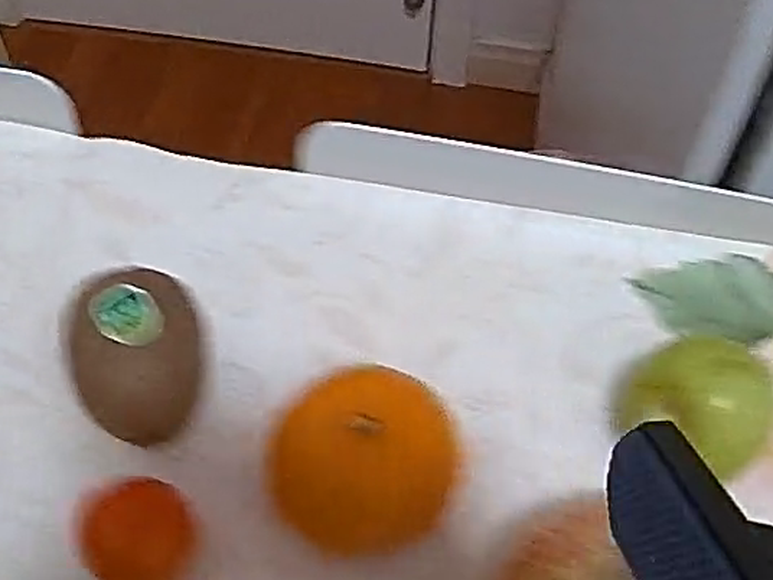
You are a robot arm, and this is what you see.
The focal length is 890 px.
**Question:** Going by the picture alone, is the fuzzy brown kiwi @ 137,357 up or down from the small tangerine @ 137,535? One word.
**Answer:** up

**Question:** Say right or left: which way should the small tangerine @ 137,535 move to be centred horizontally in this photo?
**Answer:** right

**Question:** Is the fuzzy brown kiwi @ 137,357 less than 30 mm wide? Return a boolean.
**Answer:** false

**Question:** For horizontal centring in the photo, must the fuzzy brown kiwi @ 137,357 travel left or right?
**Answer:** right

